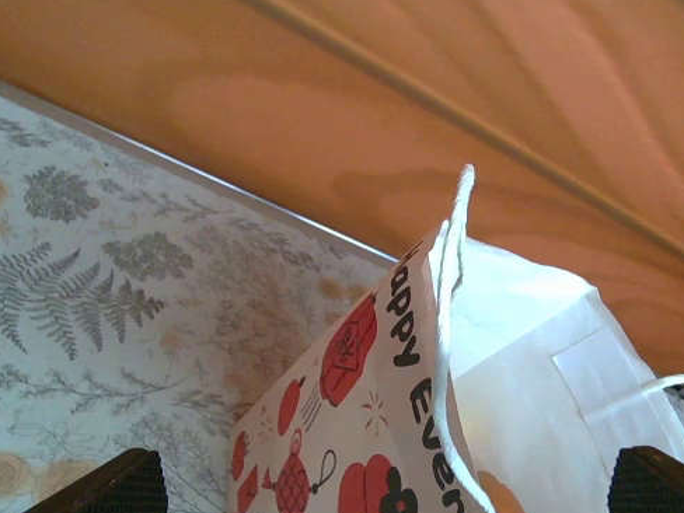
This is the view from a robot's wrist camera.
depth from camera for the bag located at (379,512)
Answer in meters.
around 0.220 meters
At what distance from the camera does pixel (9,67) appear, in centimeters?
around 54.5 centimeters
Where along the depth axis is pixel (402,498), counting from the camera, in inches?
around 8.2 inches
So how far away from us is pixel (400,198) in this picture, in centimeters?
around 63.9 centimeters
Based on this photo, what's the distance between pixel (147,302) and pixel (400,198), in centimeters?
around 30.8 centimeters
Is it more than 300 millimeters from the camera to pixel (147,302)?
yes
